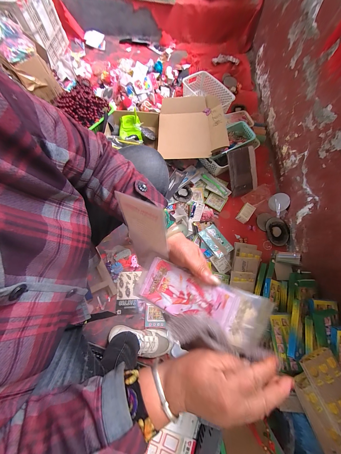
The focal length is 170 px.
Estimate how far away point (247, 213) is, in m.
0.782
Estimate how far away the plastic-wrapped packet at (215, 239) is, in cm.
73.8
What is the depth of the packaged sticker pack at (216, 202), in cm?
84.8
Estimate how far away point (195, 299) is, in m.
0.236
